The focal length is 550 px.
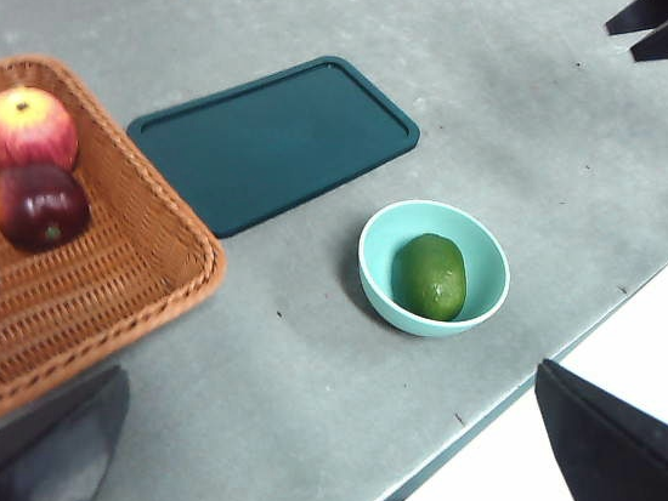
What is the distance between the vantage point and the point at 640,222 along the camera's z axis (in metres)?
0.570

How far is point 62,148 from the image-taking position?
0.433 meters

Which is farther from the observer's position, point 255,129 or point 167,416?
point 255,129

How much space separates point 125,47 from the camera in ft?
1.973

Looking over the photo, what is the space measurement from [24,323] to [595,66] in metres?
0.722

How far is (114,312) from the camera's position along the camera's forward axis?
0.409 m

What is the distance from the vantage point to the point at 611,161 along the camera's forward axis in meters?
0.619

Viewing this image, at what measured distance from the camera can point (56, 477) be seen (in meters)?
0.096

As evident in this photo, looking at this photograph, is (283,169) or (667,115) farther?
(667,115)

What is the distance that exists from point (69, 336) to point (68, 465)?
12.75 inches

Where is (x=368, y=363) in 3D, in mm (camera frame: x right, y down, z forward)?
(27, 88, 428)

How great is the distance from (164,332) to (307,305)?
112 millimetres

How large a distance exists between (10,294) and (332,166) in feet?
0.965

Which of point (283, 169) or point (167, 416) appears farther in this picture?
point (283, 169)

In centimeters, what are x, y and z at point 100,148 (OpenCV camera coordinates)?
(-19.1, -8.3, 45.2)

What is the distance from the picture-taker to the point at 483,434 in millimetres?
412

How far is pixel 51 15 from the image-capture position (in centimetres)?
61.4

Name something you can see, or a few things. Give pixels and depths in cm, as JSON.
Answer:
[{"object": "glossy teal bowl", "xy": [383, 234], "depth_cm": 46.5}, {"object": "avocado", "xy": [429, 277], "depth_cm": 43.6}]
